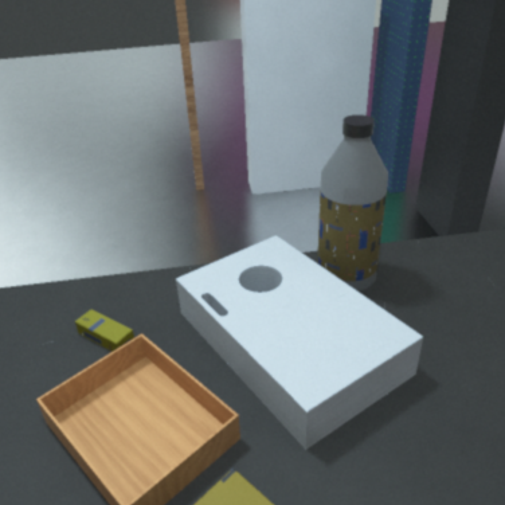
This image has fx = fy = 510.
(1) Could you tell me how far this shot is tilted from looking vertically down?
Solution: 55°
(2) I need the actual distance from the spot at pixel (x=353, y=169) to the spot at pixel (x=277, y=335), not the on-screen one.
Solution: 18 cm
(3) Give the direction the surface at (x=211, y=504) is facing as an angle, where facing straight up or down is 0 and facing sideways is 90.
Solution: 0°
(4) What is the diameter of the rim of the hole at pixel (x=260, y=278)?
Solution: 5 cm
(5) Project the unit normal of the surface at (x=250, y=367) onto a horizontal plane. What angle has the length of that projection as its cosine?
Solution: 0°
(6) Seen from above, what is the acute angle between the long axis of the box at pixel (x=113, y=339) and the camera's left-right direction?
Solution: 33°
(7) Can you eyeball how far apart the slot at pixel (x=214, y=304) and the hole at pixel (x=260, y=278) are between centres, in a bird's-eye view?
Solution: 6 cm
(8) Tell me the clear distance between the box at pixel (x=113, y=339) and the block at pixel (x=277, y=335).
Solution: 6 cm
